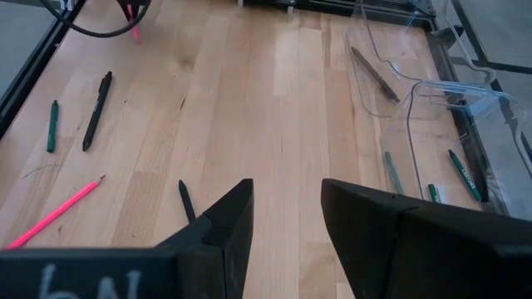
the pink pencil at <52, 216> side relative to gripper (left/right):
Left
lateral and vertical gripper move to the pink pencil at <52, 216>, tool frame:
Left by 277 mm / down by 140 mm
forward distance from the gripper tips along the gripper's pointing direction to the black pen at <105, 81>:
349 mm
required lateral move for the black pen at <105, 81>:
Left
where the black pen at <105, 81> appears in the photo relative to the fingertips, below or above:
Above
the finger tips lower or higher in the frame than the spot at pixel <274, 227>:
Higher
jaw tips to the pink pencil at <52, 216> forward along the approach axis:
185 mm
